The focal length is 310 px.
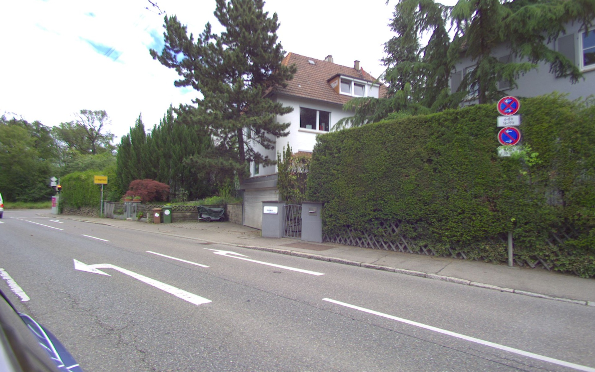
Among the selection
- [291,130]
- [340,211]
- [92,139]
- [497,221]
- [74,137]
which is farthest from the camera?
[74,137]

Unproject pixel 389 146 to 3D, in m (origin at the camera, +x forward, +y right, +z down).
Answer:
(8.57, 2.66, -1.04)

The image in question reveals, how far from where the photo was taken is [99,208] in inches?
984

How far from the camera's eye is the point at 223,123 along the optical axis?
1404 centimetres

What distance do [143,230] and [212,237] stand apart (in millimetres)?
5320

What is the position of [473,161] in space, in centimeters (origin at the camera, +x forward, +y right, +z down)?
(709, 416, -53)

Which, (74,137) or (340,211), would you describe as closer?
(340,211)

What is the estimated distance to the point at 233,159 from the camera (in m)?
16.5

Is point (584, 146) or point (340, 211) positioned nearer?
point (584, 146)

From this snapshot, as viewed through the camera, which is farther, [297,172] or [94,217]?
[94,217]

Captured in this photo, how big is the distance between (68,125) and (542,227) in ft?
305

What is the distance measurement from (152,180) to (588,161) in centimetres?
2515

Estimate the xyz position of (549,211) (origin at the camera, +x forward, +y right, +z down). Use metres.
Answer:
(6.26, 5.19, 0.53)

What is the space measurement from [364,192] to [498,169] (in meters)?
3.34

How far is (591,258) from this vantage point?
5913 mm

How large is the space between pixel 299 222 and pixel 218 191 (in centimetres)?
1675

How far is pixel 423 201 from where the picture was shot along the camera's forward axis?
7.86 metres

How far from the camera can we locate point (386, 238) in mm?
8670

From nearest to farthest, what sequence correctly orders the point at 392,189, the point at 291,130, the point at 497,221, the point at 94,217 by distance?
the point at 497,221, the point at 392,189, the point at 291,130, the point at 94,217

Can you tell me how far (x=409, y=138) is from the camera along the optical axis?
8.29 meters

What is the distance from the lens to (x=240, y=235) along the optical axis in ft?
42.8

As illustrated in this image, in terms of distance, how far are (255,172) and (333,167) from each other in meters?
13.0

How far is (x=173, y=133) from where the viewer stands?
25.4 m
